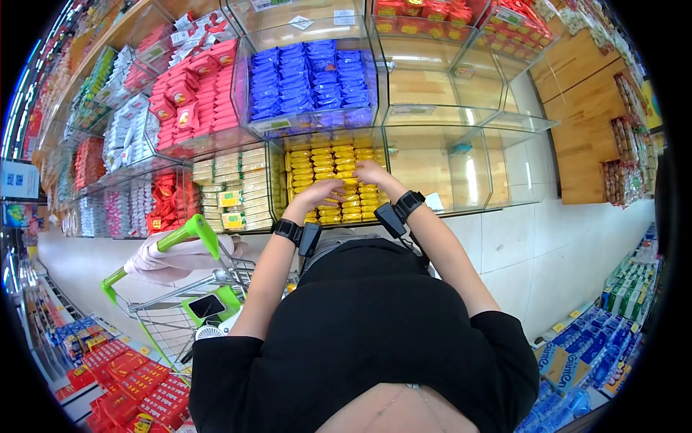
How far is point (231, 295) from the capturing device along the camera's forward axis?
0.578 meters

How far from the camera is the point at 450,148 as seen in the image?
716 millimetres

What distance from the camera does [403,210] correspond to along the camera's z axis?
407mm

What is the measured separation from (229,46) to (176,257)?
51.4cm

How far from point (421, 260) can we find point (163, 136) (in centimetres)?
69.4

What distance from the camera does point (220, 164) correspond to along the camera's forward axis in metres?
0.590

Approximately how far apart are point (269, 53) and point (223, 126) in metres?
0.226

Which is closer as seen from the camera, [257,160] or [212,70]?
[212,70]

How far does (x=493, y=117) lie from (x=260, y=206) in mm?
670

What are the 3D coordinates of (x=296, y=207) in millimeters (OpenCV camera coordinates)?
(-80, 3, 449)

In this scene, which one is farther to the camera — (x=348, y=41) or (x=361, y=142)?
(x=361, y=142)

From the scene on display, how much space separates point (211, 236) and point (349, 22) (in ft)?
2.026

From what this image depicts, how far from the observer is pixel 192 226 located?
1.131ft

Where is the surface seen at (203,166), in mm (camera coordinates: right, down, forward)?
(-404, -119, 586)

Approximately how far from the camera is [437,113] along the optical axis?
70.9 centimetres

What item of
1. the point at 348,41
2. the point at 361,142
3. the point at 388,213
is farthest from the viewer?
the point at 361,142

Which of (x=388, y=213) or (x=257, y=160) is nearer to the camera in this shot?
(x=388, y=213)

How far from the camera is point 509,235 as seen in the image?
3.800ft

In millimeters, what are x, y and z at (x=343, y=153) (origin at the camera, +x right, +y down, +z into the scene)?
(24, -158, 659)

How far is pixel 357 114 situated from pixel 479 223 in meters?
1.184

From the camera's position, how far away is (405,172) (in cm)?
74.2

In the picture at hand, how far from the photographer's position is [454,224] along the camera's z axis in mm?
1358

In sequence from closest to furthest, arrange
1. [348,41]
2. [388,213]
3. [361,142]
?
[388,213], [348,41], [361,142]
